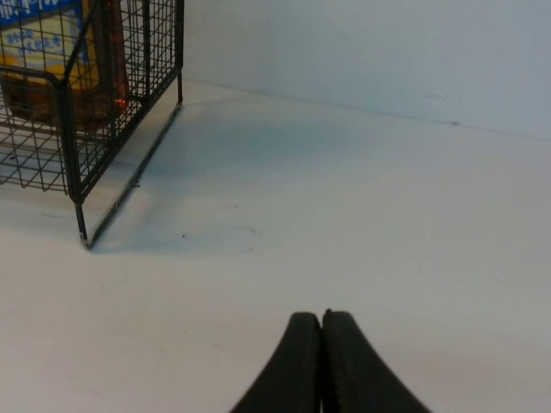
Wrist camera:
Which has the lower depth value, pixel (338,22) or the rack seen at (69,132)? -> The rack seen at (69,132)
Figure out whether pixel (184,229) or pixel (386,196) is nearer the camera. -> Pixel (184,229)
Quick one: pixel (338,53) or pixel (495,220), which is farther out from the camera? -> Pixel (338,53)
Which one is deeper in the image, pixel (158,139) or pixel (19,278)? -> Pixel (158,139)
